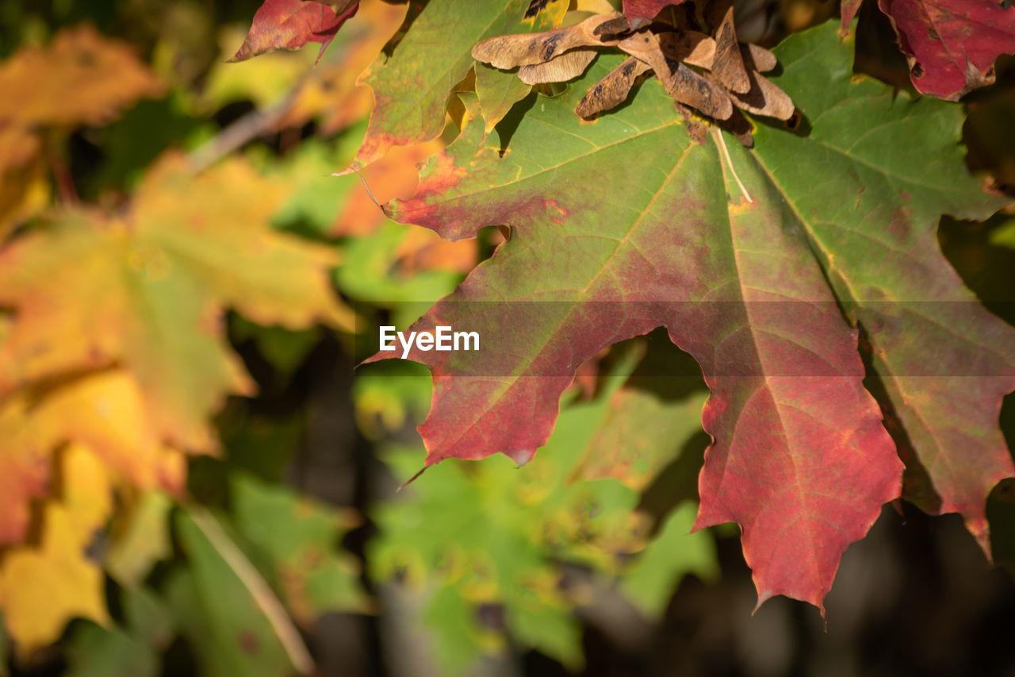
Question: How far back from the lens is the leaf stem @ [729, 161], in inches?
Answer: Roughly 8.4 in.

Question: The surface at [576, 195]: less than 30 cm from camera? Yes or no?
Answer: Yes

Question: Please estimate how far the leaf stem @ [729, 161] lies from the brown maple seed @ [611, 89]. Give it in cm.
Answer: Just about 3.5 cm.

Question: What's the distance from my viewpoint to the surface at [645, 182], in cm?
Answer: Somewhere near 20.8 cm.

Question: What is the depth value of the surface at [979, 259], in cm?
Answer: Around 25.3 cm.

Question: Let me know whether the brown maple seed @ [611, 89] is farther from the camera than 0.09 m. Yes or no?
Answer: Yes

